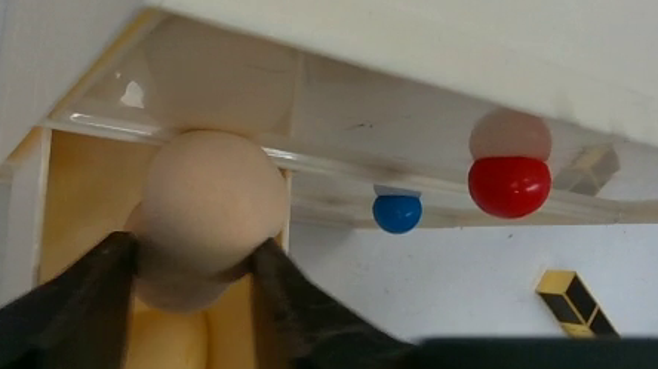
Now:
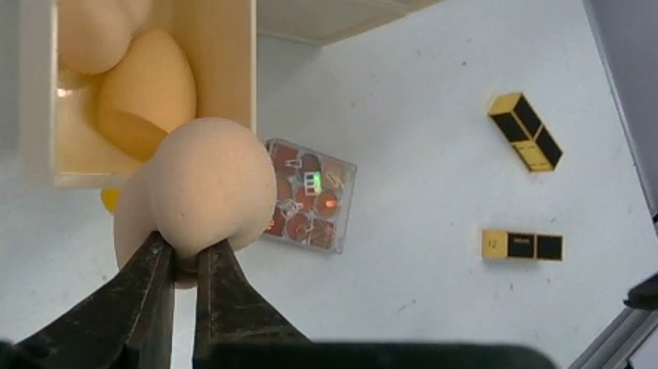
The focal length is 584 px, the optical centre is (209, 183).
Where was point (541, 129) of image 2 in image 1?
[596, 312]
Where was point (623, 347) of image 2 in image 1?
out of view
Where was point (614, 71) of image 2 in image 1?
out of view
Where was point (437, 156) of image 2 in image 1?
hidden
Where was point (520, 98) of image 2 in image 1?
[574, 278]
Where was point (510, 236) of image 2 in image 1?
out of view
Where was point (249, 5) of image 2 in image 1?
hidden
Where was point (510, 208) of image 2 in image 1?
out of view
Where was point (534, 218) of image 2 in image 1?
out of view
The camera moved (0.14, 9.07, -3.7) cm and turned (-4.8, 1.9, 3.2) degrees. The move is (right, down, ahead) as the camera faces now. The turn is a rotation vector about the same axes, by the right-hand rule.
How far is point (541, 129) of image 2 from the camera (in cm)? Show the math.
Same point in image 1: (596, 312)
Lens distortion: small
With the camera's turn undone = (596, 312) rotated by (4.8, -1.9, -3.2) degrees = (569, 239)
Disparity in y = 239 - 129 = 110 px
Pixels from centre = 239 - 183 = 56 px
Depth = (focal length * move down - pixels from centre * move ahead) / disparity = (584 * 9.07 - 56 * (-3.7)) / 110 = (5296.88 - (-207.2)) / 110 = 5504.08 / 110 = 50.0 cm
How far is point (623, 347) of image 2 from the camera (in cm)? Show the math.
Same point in image 1: out of view, so can't triangulate
Estimated depth: about 56.9 cm
